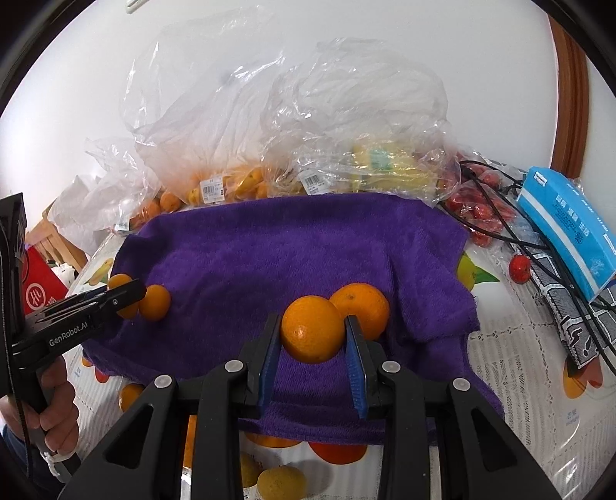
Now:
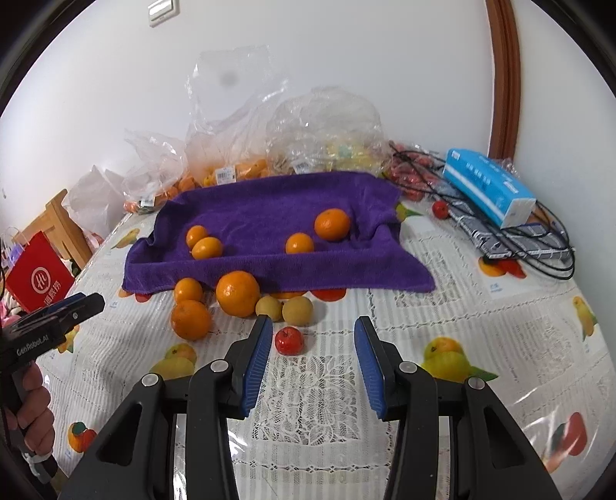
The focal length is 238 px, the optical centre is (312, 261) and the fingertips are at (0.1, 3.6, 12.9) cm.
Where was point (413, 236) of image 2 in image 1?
[485, 326]
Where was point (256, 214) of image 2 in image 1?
[243, 262]
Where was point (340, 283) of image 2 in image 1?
[360, 438]
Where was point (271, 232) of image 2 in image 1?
[257, 306]
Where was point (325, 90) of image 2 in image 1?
[348, 51]
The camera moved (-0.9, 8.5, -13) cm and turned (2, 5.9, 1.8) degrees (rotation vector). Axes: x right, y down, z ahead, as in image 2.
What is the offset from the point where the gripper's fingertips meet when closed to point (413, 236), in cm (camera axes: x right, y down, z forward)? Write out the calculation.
In image 1: (485, 326)
Lens distortion: too large to triangulate
Depth by eye ~ 28.8 cm
Right of the camera ~ 13.1 cm
Down from the camera ~ -3.3 cm
From the fingertips = (right, down, depth) - fingertips = (13.1, -3.3, 28.8) - (0.1, 3.6, 12.9) = (13.0, -6.9, 15.9) cm
If I closed now, would that point be between the fingertips? no
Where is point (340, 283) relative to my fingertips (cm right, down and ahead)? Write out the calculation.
In image 1: (360, 438)
Lens distortion: too large to triangulate
Depth by eye ~ 23.4 cm
Right of the camera = (x - centre x) * depth / focal length = (340 - 312) * 23.4 / 238 = 2.8 cm
Down from the camera = (y - centre y) * depth / focal length = (283 - 261) * 23.4 / 238 = 2.2 cm
From the fingertips = (right, down, depth) - fingertips = (2.8, 2.2, 23.4) - (0.1, 3.6, 12.9) = (2.7, -1.4, 10.5) cm
If I closed now, would that point be between the fingertips? no
